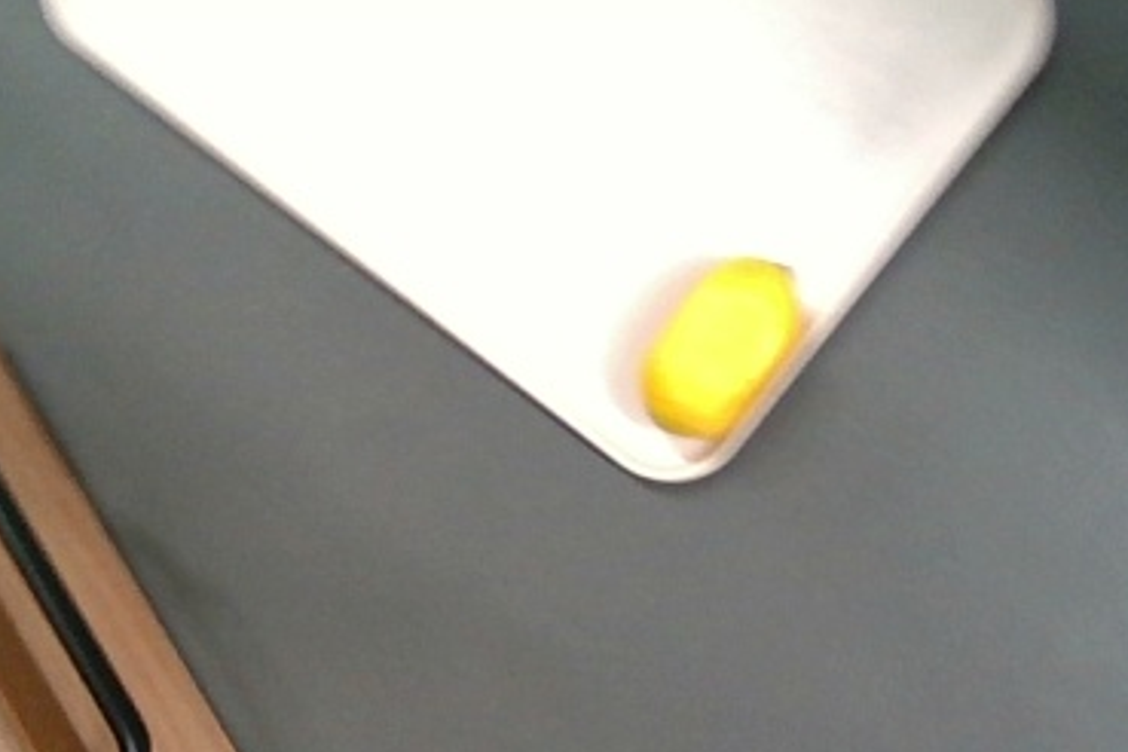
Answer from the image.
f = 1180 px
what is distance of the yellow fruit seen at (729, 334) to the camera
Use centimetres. 48.0 centimetres.
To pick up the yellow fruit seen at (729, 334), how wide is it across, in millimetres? 49 millimetres.
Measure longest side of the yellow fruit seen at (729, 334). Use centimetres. 8.1 centimetres.
